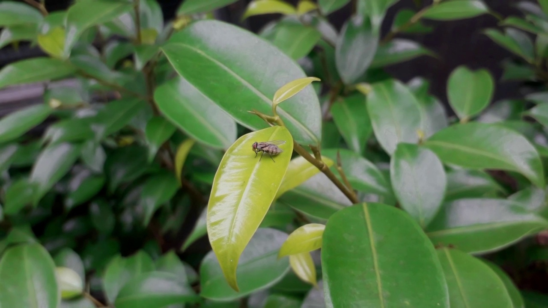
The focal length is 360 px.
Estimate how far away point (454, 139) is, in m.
0.13
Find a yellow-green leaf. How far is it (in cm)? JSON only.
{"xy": [244, 195], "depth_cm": 7.7}
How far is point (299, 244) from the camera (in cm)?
9.8
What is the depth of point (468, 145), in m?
0.12
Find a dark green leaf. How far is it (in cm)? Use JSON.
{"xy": [243, 80], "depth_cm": 10.1}
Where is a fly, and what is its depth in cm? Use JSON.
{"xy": [268, 148], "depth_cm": 8.2}
